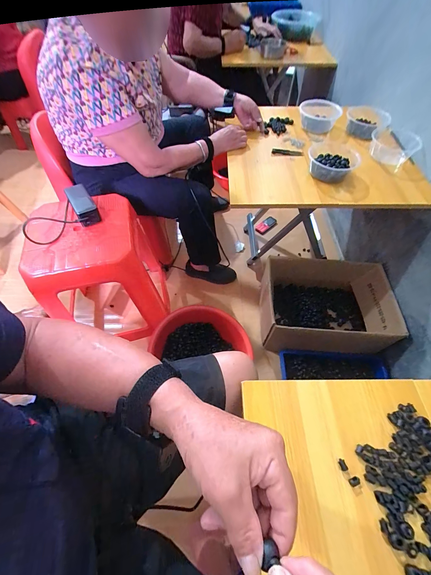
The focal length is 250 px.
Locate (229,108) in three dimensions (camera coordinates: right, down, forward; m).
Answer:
(0.052, -0.648, 0.906)

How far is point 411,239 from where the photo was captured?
827 millimetres

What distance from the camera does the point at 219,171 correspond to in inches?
68.01

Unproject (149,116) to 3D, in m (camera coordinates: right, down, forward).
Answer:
(-0.213, -0.554, 0.809)

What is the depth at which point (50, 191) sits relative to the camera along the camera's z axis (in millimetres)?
1597

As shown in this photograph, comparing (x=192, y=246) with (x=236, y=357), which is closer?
(x=236, y=357)

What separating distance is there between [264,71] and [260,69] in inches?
2.46

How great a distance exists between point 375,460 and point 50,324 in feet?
1.58

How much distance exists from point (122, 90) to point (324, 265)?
0.94 meters

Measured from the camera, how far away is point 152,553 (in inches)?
13.99

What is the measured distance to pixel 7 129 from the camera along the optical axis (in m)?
1.99

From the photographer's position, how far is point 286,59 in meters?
1.48

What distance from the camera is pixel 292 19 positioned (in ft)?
4.64

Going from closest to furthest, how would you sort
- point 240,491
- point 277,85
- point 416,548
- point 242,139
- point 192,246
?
point 240,491
point 416,548
point 242,139
point 192,246
point 277,85

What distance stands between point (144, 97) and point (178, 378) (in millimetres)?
865

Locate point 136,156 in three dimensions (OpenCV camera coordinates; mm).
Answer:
(-245, -406, 775)

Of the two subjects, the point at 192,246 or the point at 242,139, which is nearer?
the point at 242,139

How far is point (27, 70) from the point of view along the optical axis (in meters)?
1.50

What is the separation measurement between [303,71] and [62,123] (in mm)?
1836

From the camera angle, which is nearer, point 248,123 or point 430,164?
point 430,164

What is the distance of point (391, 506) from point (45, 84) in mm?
1149

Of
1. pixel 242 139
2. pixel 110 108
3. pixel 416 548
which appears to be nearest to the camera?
pixel 416 548

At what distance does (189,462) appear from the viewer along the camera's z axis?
0.20 meters
